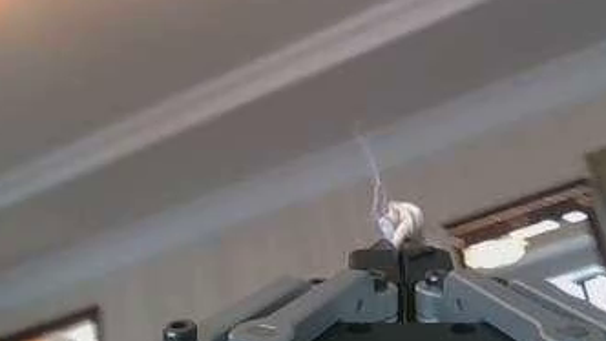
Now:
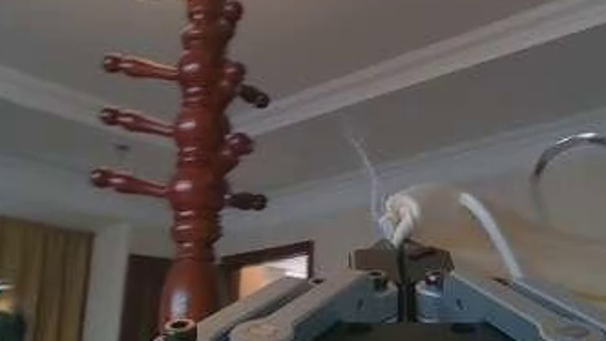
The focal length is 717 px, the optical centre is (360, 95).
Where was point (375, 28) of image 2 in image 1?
[138, 72]
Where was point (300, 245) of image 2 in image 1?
[85, 311]
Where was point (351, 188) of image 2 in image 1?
[136, 241]
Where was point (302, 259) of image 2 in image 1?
[87, 328]
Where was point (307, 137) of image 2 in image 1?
[78, 194]
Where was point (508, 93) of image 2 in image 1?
[286, 125]
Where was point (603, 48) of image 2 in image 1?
[371, 73]
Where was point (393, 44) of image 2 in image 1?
[161, 87]
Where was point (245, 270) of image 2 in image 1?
out of view
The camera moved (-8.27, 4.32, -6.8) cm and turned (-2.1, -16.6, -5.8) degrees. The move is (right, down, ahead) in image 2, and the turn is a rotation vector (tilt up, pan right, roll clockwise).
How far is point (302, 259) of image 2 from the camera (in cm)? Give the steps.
Match in image 1: (87, 328)
Lens distortion: small
Corrected for the turn = (87, 328) rotated by (2.1, 16.6, 5.8) degrees = (289, 268)
Parallax in x = 289 − 302 = -13 px
Pixels from centre = 289 − 360 = -71 px
Depth = (focal length × move right − pixels from centre × move ahead) ÷ parallax = (717 × (-8.27) − (-71) × (-6.8)) ÷ (-13) = (-5929.59 − 482.8) ÷ (-13) = -6412.39 ÷ (-13) = 493.3 cm
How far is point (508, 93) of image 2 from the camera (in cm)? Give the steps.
Match in image 1: (286, 125)
Lens distortion: small
Corrected for the turn = (286, 125) rotated by (2.1, 16.6, 5.8) degrees = (494, 102)
Parallax in x = 494 − 508 = -14 px
Pixels from centre = 494 − 360 = 134 px
Depth = (focal length × move right − pixels from centre × move ahead) ÷ parallax = (717 × (-8.27) − 134 × (-6.8)) ÷ (-14) = (-5929.59 − (-911.2)) ÷ (-14) = -5018.39 ÷ (-14) = 358.5 cm
